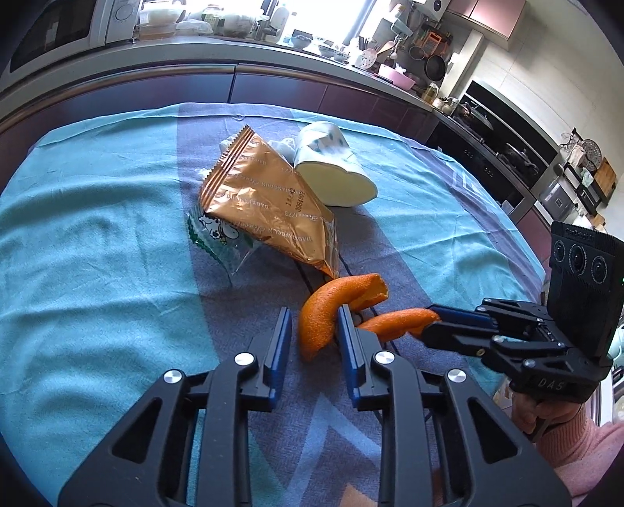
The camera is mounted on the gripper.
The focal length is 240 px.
Locate a curled peel and estimate the distance from the camera (millimetres).
(312, 332), 114 mm
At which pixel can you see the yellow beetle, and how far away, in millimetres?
I don't see any yellow beetle in this image.
Point to the golden snack wrapper.
(265, 194)
